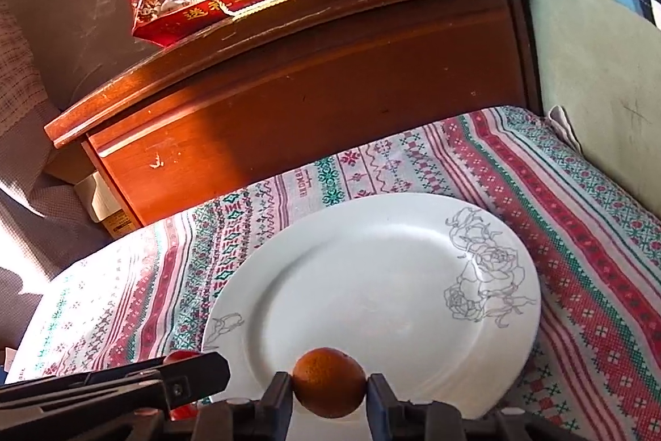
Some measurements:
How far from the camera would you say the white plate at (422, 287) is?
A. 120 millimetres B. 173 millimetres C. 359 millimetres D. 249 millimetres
D

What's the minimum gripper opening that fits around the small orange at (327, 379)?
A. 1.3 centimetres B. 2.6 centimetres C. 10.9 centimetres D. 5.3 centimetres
B

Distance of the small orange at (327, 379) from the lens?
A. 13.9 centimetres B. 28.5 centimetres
A

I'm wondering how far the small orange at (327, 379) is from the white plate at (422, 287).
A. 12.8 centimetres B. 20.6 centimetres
A

